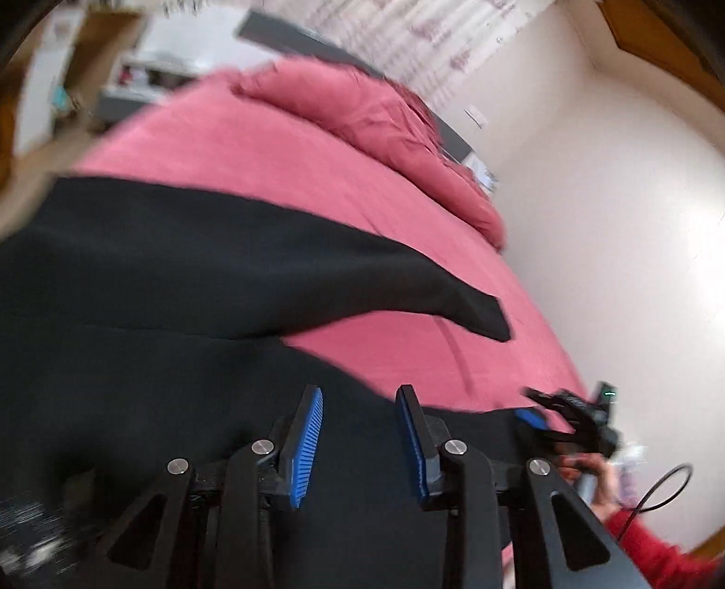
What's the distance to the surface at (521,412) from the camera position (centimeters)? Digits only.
39.2

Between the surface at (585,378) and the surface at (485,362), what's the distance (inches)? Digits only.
66.5

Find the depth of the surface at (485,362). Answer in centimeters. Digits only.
46.8

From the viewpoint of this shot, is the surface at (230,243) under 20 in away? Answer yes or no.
yes

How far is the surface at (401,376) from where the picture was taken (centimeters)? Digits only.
30.1

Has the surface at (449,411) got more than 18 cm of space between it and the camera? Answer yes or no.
yes

